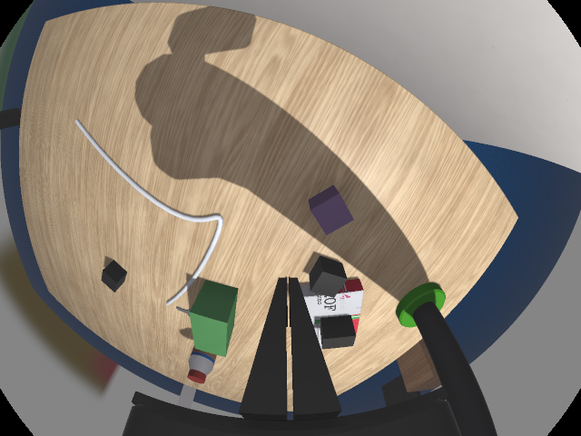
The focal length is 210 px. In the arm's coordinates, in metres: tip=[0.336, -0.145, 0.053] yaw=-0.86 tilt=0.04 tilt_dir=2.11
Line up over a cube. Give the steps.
Cube: at (329, 210)
Going straight down, the gripper lands at: (291, 212)
Error right in the image ≈ 0.036 m
Error up in the image ≈ 0.015 m
Image right, in the arm's axes = (cos(yaw), sin(yaw)) = (cos(-0.86), sin(-0.86)) = (0.652, -0.758)
Image up, in the arm's axes = (-sin(yaw), cos(yaw)) = (0.758, 0.652)
Move = error right * image right + error up * image up = 0.036 * (0.652, -0.758) + 0.015 * (0.758, 0.652) = (0.035, -0.018) m
Target = tip + move = (0.336, -0.145) + (0.035, -0.018) = (0.371, -0.163) m
Length of the move = sqrt(0.035^2 + (-0.018)^2) = 0.039 m
Lined up before moving (within 0.02 m)? 0.039 >= 0.02, so no
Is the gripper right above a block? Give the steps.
Block: at (327, 277)
Going straight down, the gripper lands at: (291, 212)
Error right in the image ≈ 0.040 m
Error up in the image ≈ -0.064 m
Image right, in the arm's axes = (cos(yaw), sin(yaw)) = (cos(-0.86), sin(-0.86)) = (0.652, -0.758)
Image up, in the arm's axes = (-sin(yaw), cos(yaw)) = (0.758, 0.652)
Move = error right * image right + error up * image up = 0.040 * (0.652, -0.758) + (-0.064) * (0.758, 0.652) = (-0.022, -0.072) m
Target = tip + move = (0.336, -0.145) + (-0.022, -0.072) = (0.314, -0.217) m
Length of the move = sqrt((-0.022)^2 + (-0.072)^2) = 0.075 m
Lined up (within 0.02 m)? 0.075 >= 0.02, so no
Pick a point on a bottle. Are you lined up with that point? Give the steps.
Bottle: at (200, 365)
Going straight down, the gripper lands at: (291, 212)
Error right in the image ≈ -0.146 m
Error up in the image ≈ -0.232 m
Image right, in the arm's axes = (cos(yaw), sin(yaw)) = (cos(-0.86), sin(-0.86)) = (0.652, -0.758)
Image up, in the arm's axes = (-sin(yaw), cos(yaw)) = (0.758, 0.652)
Move = error right * image right + error up * image up = -0.146 * (0.652, -0.758) + (-0.232) * (0.758, 0.652) = (-0.271, -0.041) m
Target = tip + move = (0.336, -0.145) + (-0.271, -0.041) = (0.065, -0.186) m
Length of the move = sqrt((-0.271)^2 + (-0.041)^2) = 0.274 m
Lined up (within 0.02 m)? 0.274 >= 0.02, so no
